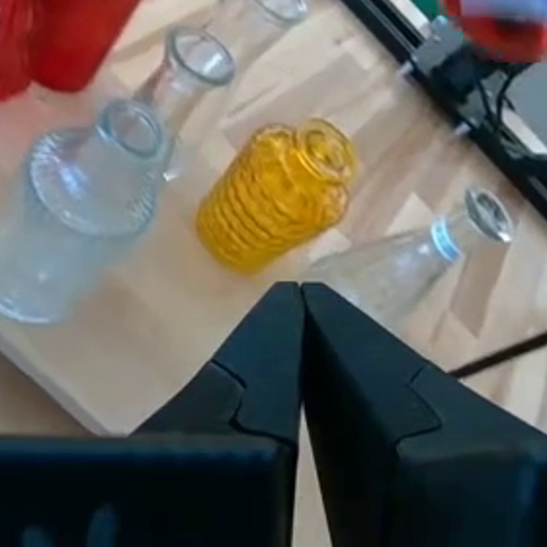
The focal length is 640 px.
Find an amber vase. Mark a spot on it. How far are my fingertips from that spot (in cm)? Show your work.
Where the fingertips would meet: at (306, 312), depth ≈ 11.0 cm
Amber vase: at (278, 196), depth ≈ 35.6 cm
Forward = object depth − fingertip depth = 35.6 − 11.0 = 24.6 cm
Right of the fingertips ≈ 0.7 cm
Down from the fingertips ≈ -2.2 cm
Total distance = √(forward² + right² + down²) = √(24.6² + 0.7² + (-2.2)²) = 24.7 cm
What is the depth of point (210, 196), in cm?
40.5
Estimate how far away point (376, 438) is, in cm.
6.4
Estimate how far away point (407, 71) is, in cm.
82.3
